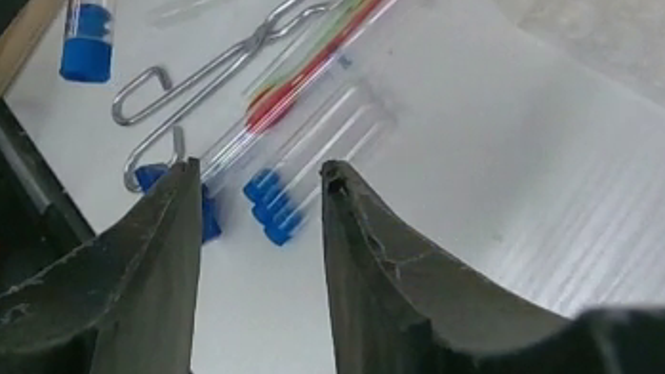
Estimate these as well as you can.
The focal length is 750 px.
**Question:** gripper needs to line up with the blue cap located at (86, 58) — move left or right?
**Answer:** Left

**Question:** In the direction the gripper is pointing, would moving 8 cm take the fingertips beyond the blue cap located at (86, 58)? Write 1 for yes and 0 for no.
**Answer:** 1

